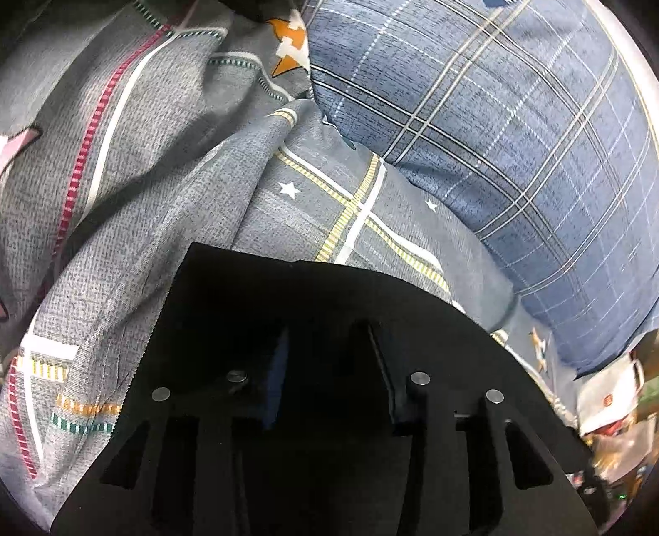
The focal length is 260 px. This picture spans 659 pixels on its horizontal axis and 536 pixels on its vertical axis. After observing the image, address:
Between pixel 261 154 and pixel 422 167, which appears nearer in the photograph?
pixel 261 154

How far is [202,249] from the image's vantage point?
0.351ft

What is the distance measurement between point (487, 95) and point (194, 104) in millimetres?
248

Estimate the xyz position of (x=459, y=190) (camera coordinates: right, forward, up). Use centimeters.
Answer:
(14.1, 24.7, 8.5)

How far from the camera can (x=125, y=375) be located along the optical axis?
69mm

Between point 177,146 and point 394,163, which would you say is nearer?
point 177,146

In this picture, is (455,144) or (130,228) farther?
(455,144)

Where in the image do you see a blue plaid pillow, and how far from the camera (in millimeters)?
[515, 143], 191 millimeters

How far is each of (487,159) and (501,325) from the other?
170 millimetres

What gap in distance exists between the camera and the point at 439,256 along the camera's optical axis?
0.203 metres

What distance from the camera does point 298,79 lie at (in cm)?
19.0

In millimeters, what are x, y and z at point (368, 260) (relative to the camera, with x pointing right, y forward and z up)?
(24, 157, 5)

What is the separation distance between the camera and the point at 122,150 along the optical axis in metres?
0.074

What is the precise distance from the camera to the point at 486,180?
22.5cm

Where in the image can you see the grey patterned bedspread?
[162,205]

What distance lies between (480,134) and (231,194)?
23.4cm

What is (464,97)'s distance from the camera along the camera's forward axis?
0.179m

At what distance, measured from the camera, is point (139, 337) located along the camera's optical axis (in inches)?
3.12

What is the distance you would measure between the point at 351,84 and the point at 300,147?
93 mm
